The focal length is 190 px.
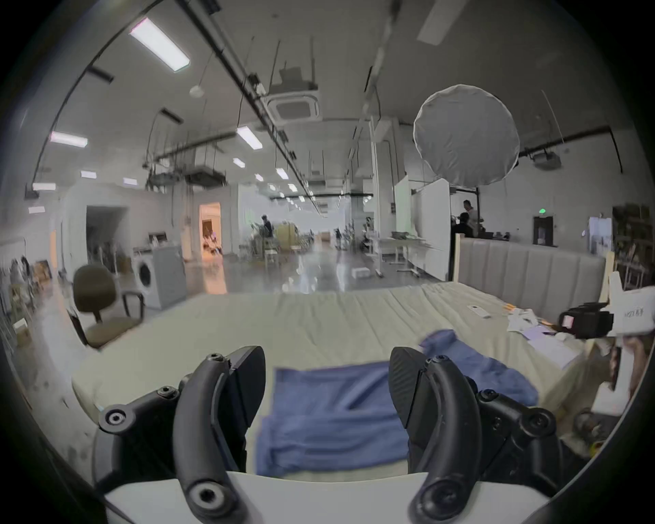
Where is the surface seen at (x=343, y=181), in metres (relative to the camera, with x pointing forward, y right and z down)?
(8.161, 0.672, -3.632)

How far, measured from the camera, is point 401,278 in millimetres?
3504

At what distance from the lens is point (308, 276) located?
4046mm

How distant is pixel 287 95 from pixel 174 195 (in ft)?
21.285

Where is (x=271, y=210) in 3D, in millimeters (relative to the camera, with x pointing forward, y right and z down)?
(7749, -2368, -2189)

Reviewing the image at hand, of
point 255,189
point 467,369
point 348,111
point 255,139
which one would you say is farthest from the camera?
point 255,189

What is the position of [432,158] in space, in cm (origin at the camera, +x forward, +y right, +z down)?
(126.4, 83.7, -83.1)

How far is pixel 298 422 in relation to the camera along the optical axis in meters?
0.312

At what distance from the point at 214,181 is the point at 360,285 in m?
6.744

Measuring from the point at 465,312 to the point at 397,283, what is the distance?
7.924ft

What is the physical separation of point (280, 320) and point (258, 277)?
3.445m

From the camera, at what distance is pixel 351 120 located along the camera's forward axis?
18.999 ft

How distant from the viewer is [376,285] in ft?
10.383

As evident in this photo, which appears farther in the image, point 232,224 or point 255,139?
point 232,224

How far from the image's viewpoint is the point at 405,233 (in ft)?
13.074

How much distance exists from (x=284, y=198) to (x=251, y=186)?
4.885 feet

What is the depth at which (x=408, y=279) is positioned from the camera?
3425 mm

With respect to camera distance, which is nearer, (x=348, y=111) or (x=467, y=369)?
(x=467, y=369)

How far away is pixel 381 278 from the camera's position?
11.729ft

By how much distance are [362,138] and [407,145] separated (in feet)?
5.723

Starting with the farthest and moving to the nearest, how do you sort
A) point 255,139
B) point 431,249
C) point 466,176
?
point 255,139
point 431,249
point 466,176

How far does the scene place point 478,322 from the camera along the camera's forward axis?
26.78 inches

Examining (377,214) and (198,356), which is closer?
(198,356)
